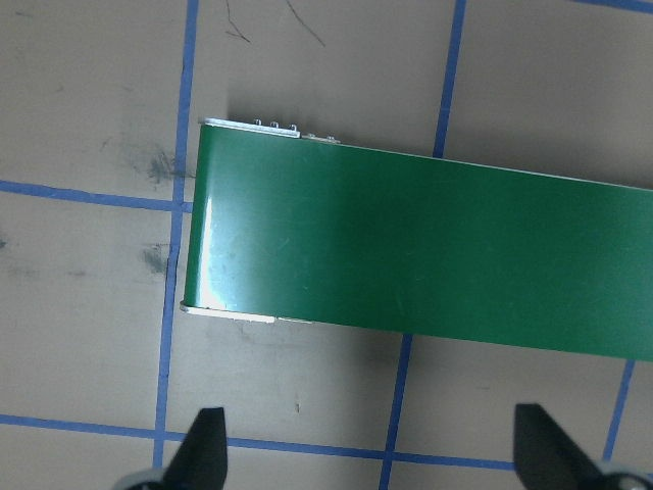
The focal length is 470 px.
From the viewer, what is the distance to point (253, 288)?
1.299 ft

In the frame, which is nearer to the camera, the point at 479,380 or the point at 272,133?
the point at 272,133

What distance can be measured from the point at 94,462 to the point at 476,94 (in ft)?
1.758

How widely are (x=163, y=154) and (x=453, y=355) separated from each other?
350mm

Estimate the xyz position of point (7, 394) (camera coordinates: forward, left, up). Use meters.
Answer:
(0.473, 0.328, -0.154)

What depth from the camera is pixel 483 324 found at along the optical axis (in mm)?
409

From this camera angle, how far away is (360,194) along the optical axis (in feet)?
1.276

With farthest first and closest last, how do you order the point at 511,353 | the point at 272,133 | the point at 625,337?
the point at 511,353 → the point at 625,337 → the point at 272,133

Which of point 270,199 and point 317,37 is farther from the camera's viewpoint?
point 317,37

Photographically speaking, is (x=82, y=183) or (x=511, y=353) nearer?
(x=82, y=183)

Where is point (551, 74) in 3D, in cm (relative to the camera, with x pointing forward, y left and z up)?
(44.9, -20.9, 16.1)

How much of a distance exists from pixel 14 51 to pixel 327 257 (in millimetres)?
340

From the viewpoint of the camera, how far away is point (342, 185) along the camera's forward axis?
387mm

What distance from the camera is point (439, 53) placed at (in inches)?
17.39

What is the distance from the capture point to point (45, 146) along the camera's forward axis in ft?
1.438

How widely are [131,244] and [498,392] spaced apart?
403 millimetres

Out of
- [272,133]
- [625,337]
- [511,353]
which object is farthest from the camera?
[511,353]

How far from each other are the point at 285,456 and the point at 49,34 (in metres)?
0.469

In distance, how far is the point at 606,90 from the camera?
45.4 centimetres

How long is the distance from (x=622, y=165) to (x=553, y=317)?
7.05 inches

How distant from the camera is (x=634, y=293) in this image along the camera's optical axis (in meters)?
0.414

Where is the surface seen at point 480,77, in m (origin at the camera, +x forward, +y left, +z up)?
(0.447, -0.140, 0.156)

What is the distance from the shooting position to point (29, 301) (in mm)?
460
